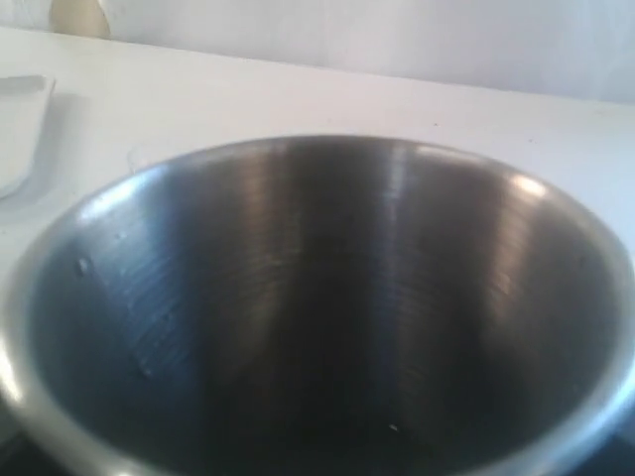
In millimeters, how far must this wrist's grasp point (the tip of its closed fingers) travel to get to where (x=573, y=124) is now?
464

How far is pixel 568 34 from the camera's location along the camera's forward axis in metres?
0.506

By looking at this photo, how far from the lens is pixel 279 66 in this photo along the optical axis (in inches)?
25.24

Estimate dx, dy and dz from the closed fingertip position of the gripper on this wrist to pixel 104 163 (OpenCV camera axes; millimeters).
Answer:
(-190, -81, 318)

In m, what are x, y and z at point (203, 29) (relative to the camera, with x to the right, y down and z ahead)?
(-0.147, -0.244, 0.643)

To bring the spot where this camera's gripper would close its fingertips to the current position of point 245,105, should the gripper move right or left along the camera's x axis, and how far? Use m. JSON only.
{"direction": "left", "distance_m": 0.080}

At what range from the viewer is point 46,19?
721 millimetres

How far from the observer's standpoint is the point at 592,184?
0.394m

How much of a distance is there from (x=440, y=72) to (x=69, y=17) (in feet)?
1.735

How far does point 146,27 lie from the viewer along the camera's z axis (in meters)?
0.672

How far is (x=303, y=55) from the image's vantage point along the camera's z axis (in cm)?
61.4

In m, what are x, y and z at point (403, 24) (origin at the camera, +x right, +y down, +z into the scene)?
(0.098, -0.215, 0.552)

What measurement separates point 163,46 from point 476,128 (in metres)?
0.452

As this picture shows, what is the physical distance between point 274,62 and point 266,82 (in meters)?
0.058

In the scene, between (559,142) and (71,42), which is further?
(71,42)

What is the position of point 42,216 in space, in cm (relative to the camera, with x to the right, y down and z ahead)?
(-20.5, 0.0, 36.9)

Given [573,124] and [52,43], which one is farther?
[52,43]

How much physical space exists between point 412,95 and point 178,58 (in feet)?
1.112

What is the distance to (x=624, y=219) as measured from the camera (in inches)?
13.88

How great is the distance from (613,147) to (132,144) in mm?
445

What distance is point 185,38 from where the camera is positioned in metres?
0.659

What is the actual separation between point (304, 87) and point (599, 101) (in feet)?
1.058

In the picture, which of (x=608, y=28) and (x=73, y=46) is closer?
(x=608, y=28)

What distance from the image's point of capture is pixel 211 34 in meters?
0.642
